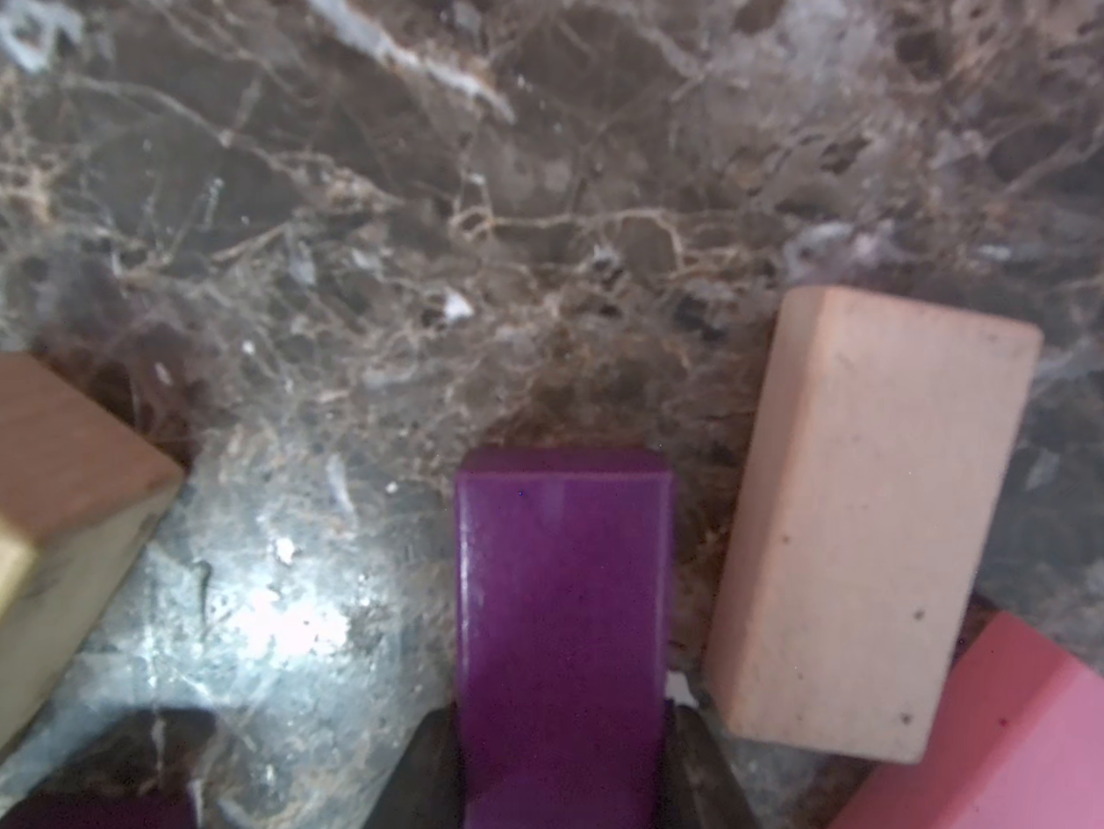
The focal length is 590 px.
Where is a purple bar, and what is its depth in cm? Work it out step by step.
Pixel: (562, 516)
Opposite edges: (457, 667), (665, 668)
Apparent size = √((665 − 457)² + (668 − 667)²) = 208 px
True size ≈ 2.8 cm
Depth = focal length × true size ÷ apparent size = 590 × 2.8 ÷ 208 = 7.9 cm
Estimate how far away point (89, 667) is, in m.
0.095
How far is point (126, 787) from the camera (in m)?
0.098
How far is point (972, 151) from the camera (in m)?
0.085
